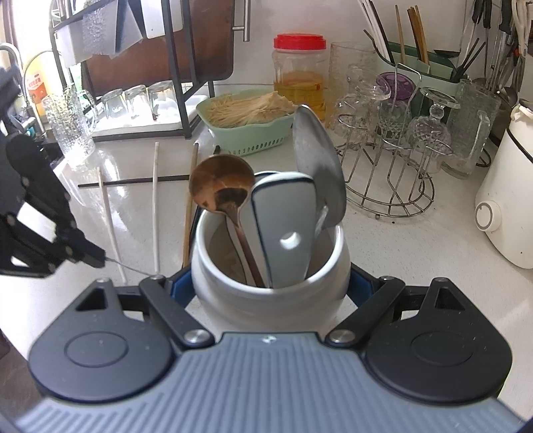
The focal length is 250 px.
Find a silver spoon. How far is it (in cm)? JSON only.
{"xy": [316, 167], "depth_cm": 9.5}
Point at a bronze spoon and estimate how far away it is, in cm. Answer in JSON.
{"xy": [220, 187], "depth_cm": 9.9}
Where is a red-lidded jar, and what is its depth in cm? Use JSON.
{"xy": [299, 73], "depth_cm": 37.8}
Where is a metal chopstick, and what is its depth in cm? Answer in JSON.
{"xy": [130, 266], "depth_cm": 23.1}
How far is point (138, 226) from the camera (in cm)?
27.2
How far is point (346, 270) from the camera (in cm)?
9.8
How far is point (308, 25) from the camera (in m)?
0.377
